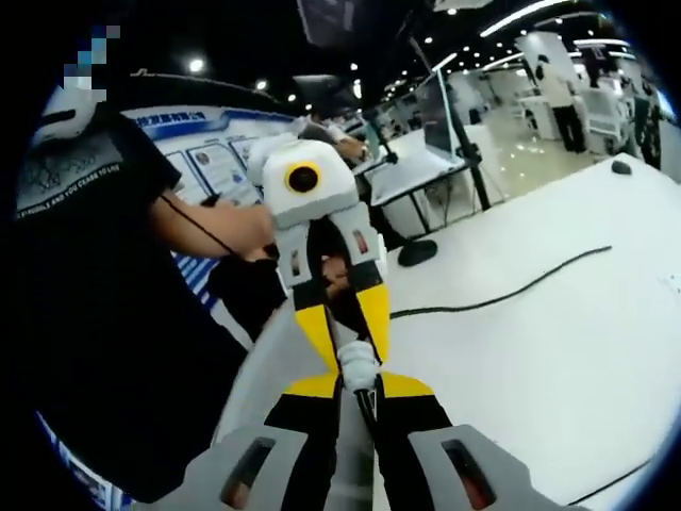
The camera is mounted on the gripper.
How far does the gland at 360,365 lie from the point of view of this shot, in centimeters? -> About 10.9 centimeters
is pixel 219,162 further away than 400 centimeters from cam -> No
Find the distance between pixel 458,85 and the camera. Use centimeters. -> About 354.1 centimeters
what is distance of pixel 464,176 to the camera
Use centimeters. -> About 198.6 centimeters
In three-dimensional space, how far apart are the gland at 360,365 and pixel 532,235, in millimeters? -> About 474 millimeters
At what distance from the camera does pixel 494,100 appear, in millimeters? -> About 3374 millimeters
